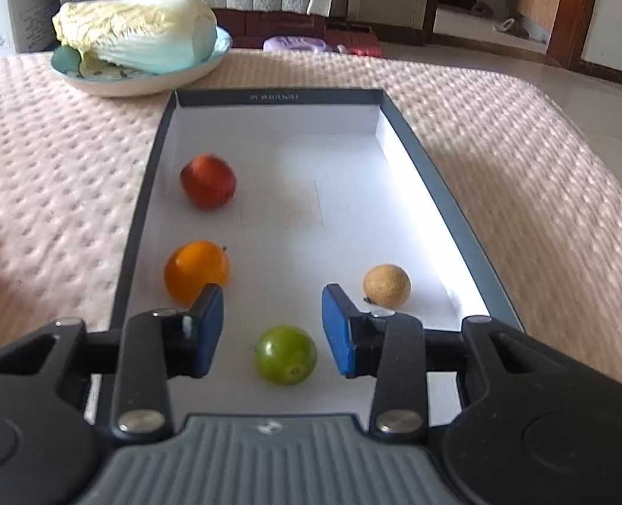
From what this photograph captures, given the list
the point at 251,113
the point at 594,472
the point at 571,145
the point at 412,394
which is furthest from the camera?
the point at 571,145

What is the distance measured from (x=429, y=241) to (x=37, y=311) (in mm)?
232

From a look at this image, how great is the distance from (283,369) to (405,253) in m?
0.118

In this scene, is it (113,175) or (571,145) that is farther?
(571,145)

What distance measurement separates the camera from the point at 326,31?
1622mm

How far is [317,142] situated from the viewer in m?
0.344

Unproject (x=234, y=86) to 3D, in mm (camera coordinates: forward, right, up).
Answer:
(415, -76, 166)

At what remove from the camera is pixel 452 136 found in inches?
15.08

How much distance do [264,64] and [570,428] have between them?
47.7 cm

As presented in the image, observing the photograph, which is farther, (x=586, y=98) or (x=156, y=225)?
(x=586, y=98)

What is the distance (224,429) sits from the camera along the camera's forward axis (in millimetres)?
58

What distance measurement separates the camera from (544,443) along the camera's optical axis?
52 millimetres

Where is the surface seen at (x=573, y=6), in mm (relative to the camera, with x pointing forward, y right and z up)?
(1890, 1543, 1313)

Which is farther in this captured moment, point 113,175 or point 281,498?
point 113,175

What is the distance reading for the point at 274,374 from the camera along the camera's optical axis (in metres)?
0.184

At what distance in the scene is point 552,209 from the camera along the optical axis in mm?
314

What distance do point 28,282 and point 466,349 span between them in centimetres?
23.5

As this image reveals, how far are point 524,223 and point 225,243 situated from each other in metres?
0.213

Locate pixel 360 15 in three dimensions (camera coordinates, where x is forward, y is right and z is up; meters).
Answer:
(1.897, 0.260, 1.132)

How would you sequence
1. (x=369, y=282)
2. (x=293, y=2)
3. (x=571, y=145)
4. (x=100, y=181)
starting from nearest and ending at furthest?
1. (x=369, y=282)
2. (x=100, y=181)
3. (x=571, y=145)
4. (x=293, y=2)

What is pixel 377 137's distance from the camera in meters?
0.355

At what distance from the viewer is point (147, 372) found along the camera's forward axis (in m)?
0.071

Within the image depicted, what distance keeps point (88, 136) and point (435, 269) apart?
0.294m
